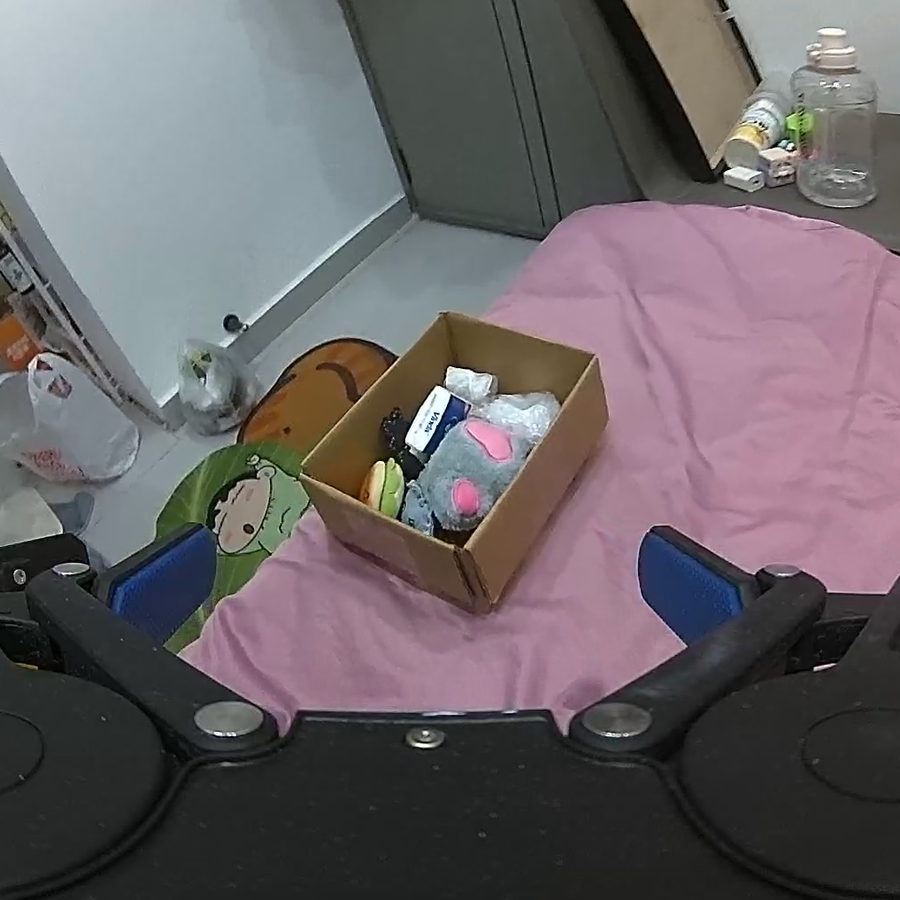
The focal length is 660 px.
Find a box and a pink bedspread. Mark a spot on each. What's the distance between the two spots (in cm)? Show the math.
Box: at (473, 574), depth ≈ 40.9 cm
Pink bedspread: at (826, 403), depth ≈ 47.8 cm
Difference across the image ≈ 32.0 cm
Depth difference = 47.8 - 40.9 = 6.9 cm
Distance = sqrt(difference across the image^2 + depth difference^2) = sqrt(32.0^2 + 6.9^2) = 32.7 cm
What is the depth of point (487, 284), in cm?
152.7
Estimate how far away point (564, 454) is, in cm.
47.2
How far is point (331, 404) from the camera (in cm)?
135.2
